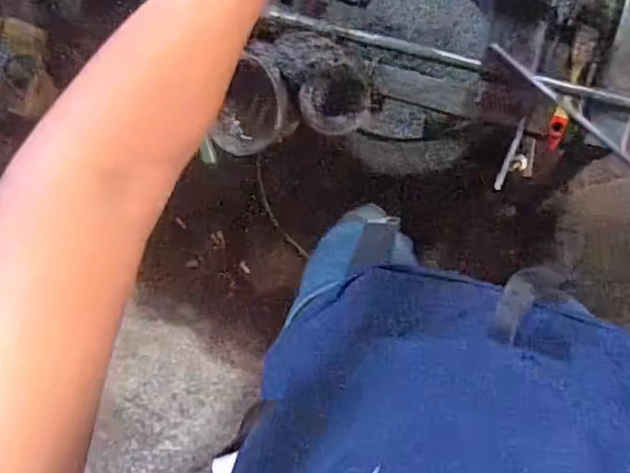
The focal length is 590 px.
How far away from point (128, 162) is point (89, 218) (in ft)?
0.12

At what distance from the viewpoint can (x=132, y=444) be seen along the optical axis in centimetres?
95.7

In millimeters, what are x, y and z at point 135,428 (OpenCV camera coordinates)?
(-277, 289, 991)

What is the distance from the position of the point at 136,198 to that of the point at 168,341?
3.402 ft

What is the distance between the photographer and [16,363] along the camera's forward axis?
0.788 feet

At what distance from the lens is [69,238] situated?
27.0 cm

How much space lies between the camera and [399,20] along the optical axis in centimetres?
116.9

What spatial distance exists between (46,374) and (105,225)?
70mm

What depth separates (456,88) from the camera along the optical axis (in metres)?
0.73

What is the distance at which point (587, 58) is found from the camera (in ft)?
2.08

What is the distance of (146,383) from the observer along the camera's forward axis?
1112mm

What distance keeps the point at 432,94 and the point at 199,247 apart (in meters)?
0.87

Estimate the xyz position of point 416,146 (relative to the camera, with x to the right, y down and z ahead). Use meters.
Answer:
(0.193, -0.173, 1.081)

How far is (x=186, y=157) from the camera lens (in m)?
0.34

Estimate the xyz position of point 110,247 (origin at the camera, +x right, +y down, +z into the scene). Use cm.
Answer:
(-9.6, 0.3, 28.7)

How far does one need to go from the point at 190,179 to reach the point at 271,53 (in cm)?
79.2

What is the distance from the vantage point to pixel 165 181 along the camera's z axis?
32.7 cm

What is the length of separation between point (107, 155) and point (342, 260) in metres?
0.37
